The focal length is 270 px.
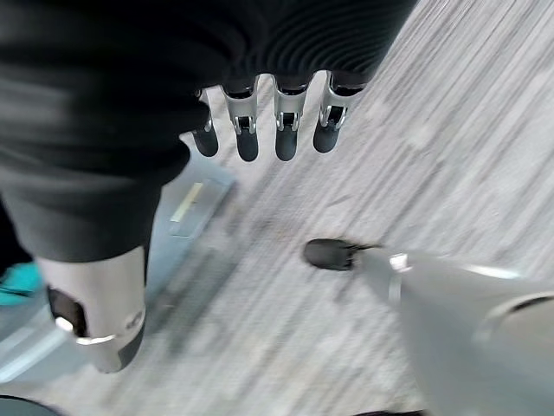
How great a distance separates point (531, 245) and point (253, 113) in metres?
0.655

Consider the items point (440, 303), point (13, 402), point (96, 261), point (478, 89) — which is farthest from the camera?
point (478, 89)

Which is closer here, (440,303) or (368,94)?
(440,303)

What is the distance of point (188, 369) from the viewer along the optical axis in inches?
24.49

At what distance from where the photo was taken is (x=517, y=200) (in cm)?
53.8

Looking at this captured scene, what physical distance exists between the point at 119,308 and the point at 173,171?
38 millimetres

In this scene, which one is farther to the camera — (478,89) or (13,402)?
(478,89)

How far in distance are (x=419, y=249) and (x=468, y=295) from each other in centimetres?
40.1

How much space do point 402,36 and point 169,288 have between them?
770 millimetres

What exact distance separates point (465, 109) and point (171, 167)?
0.695m

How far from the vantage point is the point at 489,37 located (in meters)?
0.560

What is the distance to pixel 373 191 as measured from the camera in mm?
579

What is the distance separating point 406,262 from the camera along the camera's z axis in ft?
1.123

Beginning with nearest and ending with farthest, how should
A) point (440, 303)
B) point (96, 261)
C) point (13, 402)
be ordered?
1. point (96, 261)
2. point (440, 303)
3. point (13, 402)

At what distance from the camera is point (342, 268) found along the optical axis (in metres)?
0.567

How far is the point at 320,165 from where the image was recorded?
0.603 meters

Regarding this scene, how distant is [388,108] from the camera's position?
587 mm

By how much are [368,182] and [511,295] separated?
1.412 ft

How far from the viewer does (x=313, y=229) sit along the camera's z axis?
0.595 meters

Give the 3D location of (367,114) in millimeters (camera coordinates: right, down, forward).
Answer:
(225, -230, 593)

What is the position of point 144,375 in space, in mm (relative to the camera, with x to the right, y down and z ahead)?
(-278, 362, 642)

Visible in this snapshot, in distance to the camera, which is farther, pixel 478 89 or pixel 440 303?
pixel 478 89

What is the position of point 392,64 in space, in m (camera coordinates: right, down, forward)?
(0.279, -0.339, 0.592)
